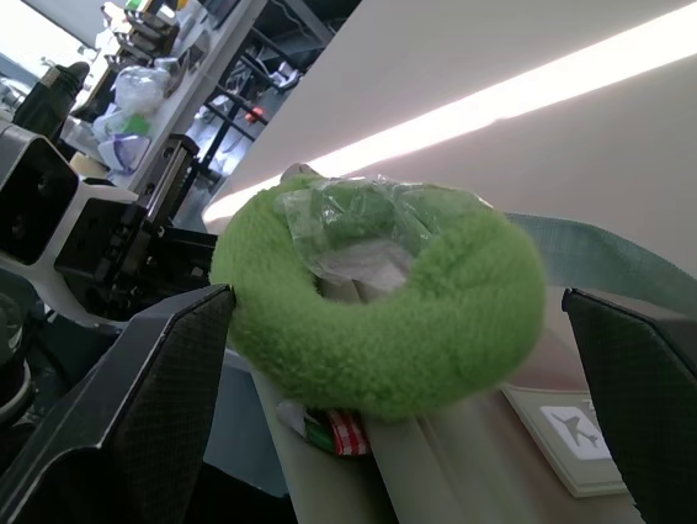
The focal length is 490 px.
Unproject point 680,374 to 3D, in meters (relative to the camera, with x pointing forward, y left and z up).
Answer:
(0.065, -0.046, -0.015)

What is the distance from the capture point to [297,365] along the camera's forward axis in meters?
0.104

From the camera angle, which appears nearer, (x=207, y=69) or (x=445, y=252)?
(x=445, y=252)

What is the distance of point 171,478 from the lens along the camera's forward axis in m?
0.069

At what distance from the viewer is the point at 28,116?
0.186 meters

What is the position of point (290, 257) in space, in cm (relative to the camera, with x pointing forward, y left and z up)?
(12.1, 1.4, 0.1)

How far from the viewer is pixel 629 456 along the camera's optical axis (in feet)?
0.259

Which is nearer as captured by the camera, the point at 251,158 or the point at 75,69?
the point at 75,69

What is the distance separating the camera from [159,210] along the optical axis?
8.77 inches

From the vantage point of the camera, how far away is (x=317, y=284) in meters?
0.125

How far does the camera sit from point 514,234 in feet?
0.335

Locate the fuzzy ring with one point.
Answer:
(388, 302)

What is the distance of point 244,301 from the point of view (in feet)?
0.365

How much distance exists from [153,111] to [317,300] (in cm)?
125.8

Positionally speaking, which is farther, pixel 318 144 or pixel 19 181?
pixel 318 144

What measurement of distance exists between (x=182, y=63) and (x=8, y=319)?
3.552 feet

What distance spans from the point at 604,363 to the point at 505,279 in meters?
0.024

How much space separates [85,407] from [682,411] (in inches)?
3.11
